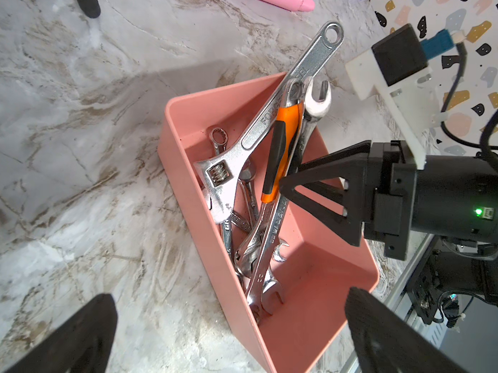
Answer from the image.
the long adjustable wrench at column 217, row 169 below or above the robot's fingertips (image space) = Above
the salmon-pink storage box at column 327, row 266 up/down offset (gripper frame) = 0.153 m down
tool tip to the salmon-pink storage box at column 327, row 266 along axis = 0.152 m
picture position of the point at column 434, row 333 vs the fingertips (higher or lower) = Lower
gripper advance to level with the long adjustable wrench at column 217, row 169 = 0.156 m
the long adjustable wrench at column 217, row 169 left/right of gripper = Left
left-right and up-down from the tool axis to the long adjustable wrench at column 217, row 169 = 0.015 m left / 0.027 m down
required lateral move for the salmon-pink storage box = Right
